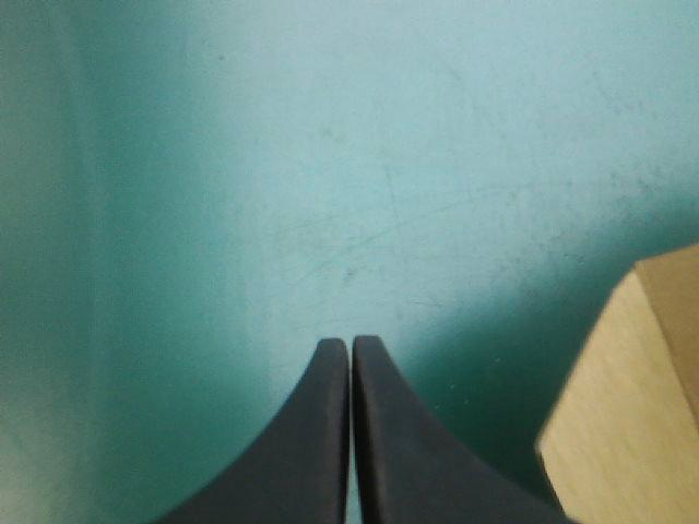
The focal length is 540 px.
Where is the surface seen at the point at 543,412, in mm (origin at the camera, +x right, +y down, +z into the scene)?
(105, 94, 289)

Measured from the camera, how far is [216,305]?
267 millimetres

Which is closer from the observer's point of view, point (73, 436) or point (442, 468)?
point (442, 468)

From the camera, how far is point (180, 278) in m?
0.266

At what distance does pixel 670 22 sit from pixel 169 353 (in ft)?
1.294

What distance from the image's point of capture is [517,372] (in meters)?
0.291

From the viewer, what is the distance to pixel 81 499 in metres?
0.232

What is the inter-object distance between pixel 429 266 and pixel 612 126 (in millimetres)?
161

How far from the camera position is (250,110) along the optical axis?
300 mm

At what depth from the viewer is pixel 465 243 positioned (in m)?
0.305

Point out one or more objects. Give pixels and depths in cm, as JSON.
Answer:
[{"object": "bare teal-green cover", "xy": [328, 164], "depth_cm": 30.1}]

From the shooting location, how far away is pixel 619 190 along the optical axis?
0.338 meters

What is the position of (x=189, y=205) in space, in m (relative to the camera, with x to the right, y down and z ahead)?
(-0.080, -0.015, 0.278)

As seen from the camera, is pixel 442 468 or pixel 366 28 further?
pixel 366 28

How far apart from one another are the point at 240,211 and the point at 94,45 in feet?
0.391

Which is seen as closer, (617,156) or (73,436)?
(73,436)

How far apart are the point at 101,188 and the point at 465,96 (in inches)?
8.42

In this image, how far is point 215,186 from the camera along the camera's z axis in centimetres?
28.4
